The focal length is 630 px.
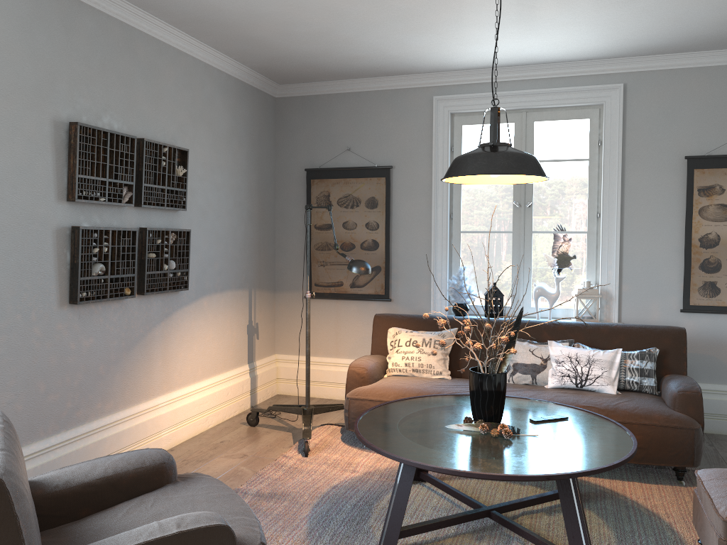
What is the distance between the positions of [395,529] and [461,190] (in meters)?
3.09

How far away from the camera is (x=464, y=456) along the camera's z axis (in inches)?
102

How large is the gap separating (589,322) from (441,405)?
1.53 metres

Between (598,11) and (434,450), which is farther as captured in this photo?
(598,11)

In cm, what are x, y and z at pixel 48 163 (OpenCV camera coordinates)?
(-160, -53, 319)

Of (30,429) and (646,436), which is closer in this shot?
(30,429)

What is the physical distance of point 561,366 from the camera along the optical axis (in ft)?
13.2

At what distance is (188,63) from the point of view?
4331 mm

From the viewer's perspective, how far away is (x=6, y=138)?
295 cm

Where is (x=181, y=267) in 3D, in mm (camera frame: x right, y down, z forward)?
(-1216, -8, 4203)

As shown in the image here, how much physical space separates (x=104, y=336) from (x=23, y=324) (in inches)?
22.4

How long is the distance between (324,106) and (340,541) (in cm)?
373

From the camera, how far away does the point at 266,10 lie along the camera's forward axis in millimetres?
3744

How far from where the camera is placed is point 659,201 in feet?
15.3

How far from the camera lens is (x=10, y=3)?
2960mm

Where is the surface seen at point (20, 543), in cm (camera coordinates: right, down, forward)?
(-86, 68, 157)

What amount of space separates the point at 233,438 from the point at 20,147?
2.34 metres

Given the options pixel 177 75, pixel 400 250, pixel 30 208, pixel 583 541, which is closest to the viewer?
pixel 583 541

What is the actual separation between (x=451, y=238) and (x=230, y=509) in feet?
11.4

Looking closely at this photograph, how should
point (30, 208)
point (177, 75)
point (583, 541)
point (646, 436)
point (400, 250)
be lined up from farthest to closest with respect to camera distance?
point (400, 250) > point (177, 75) > point (646, 436) > point (30, 208) > point (583, 541)

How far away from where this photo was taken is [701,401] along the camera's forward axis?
11.7ft

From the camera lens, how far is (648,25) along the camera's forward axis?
395 cm

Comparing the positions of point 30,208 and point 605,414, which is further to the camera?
point 605,414
